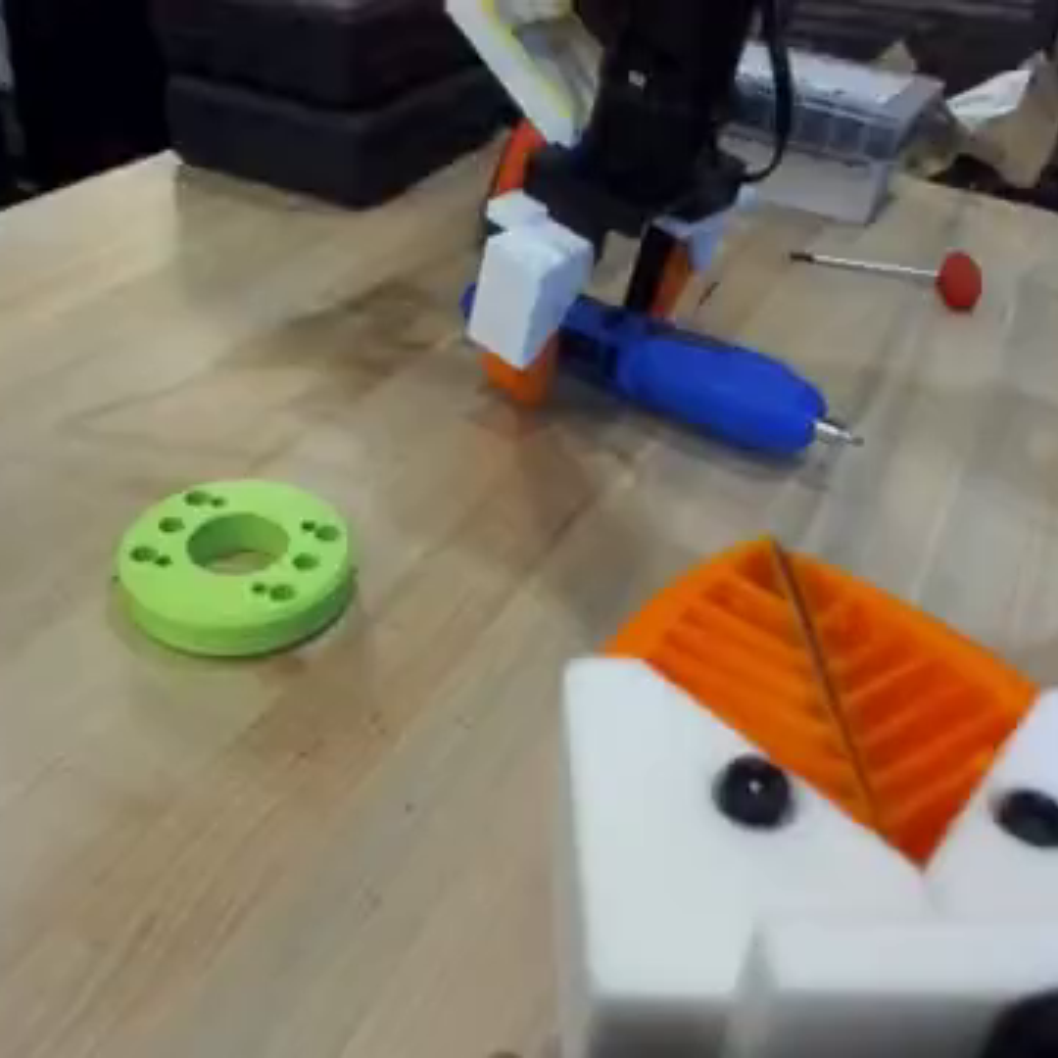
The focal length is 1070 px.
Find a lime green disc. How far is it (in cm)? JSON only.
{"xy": [233, 553], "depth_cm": 43.4}
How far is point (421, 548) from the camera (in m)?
0.453
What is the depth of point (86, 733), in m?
0.358
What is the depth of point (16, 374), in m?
0.532
